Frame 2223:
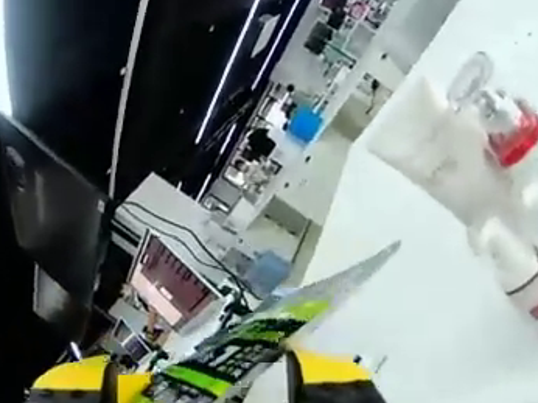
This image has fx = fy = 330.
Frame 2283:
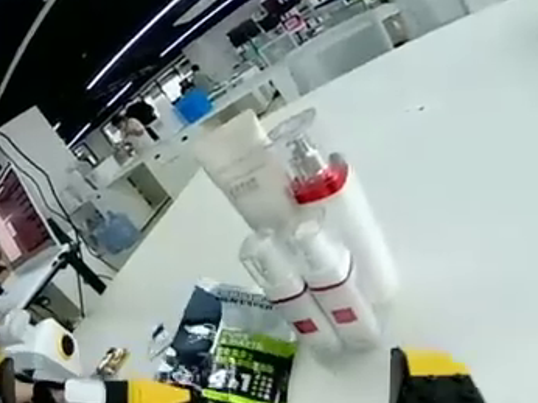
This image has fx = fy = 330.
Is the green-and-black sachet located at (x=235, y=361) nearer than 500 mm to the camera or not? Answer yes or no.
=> yes
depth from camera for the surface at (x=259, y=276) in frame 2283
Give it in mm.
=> 205
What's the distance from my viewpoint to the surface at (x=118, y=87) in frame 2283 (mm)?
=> 4884
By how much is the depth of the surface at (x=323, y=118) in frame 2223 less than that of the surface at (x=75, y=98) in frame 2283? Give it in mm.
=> 1701
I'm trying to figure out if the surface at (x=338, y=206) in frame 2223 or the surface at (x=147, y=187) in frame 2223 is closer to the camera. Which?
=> surface at (x=338, y=206) in frame 2223
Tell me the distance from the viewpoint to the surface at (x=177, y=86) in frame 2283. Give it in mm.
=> 5133
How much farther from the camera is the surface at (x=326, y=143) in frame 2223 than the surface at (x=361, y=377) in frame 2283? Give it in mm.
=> 2541
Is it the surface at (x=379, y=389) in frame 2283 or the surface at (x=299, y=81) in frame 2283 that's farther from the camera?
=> surface at (x=299, y=81) in frame 2283
